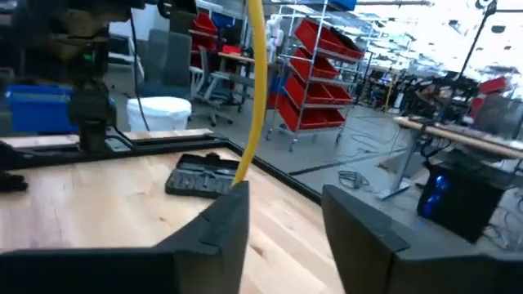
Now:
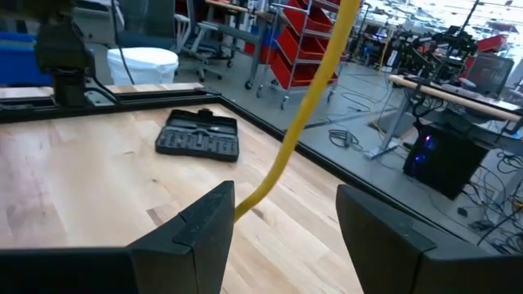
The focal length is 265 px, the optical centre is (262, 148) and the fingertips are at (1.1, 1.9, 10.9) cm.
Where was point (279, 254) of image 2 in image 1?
[277, 291]
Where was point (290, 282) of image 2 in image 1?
out of view
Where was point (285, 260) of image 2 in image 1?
out of view
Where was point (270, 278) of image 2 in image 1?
out of view
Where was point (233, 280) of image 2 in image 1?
out of view
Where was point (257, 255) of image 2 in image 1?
[255, 291]
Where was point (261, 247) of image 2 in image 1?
[261, 285]
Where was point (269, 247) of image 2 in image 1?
[268, 284]
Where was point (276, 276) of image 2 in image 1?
out of view
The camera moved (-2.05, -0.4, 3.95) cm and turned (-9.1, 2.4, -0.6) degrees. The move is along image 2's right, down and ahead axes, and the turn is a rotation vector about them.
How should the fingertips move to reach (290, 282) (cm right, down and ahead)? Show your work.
Same point in image 1: out of view, so can't triangulate
Depth ≈ 31.2 cm
Right of the camera = (x - centre x) * depth / focal length = (290 - 262) * 31.2 / 265 = 3.3 cm
Down from the camera = (y - centre y) * depth / focal length = (282 - 148) * 31.2 / 265 = 15.8 cm
From the fingertips = (right, down, depth) - fingertips = (3.3, 15.8, 31.2) - (1.1, 1.9, 10.9) = (2.2, 13.9, 20.3) cm
Would closing now pinch that exact spot? no
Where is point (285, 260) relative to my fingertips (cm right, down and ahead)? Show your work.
Same point in image 1: out of view, so can't triangulate
Depth ≈ 33.8 cm
Right of the camera = (x - centre x) * depth / focal length = (285 - 262) * 33.8 / 265 = 2.9 cm
Down from the camera = (y - centre y) * depth / focal length = (260 - 148) * 33.8 / 265 = 14.3 cm
From the fingertips = (right, down, depth) - fingertips = (2.9, 14.3, 33.8) - (1.1, 1.9, 10.9) = (1.8, 12.4, 22.9) cm
Would closing now pinch that exact spot? no
